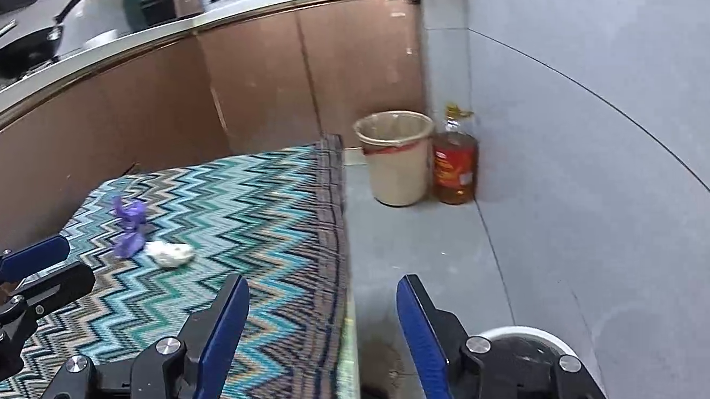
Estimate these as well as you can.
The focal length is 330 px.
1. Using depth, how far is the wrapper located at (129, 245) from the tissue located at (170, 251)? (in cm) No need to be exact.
I'd say 10 cm.
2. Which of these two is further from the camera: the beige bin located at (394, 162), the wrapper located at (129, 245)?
That would be the beige bin.
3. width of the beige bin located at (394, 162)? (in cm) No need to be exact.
Roughly 24 cm.
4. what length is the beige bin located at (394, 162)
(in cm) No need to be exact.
Looks like 37 cm.
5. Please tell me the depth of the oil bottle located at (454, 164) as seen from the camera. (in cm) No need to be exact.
Its depth is about 106 cm.
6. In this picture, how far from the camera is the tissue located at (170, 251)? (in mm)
Close to 395 mm.
